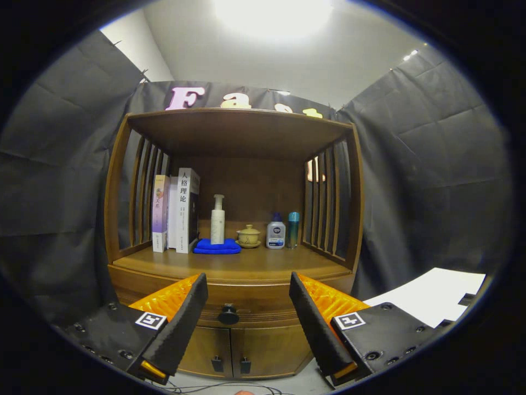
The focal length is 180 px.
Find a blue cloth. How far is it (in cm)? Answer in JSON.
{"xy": [225, 248], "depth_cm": 49.3}
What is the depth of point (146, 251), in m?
0.422
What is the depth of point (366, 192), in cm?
99.3
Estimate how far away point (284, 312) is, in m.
0.302
